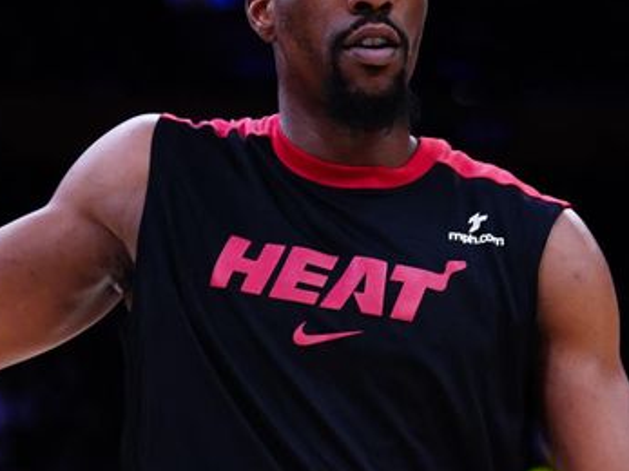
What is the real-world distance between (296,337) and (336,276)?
11 cm

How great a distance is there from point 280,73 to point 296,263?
36 cm

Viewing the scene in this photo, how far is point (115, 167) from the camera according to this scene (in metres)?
3.27

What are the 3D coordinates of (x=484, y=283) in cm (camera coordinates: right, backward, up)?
(24, -314, -7)

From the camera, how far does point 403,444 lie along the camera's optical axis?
9.91 feet

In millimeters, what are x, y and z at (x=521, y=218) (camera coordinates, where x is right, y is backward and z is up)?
(300, -3236, 25)

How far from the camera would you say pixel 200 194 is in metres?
3.21

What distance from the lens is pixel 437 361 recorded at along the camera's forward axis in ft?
10.00

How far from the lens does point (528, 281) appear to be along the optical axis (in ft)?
10.5

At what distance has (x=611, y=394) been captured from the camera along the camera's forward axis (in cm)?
316

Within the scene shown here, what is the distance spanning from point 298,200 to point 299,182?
39 millimetres

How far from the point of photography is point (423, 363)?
3.04m

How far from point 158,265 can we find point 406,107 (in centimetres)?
44

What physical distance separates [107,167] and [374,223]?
0.41m

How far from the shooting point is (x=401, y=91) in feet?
10.6

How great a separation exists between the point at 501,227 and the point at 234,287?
0.41 meters

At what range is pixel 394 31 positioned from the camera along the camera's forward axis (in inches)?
125

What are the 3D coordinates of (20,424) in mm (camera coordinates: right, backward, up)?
(-2234, -16897, -1440)
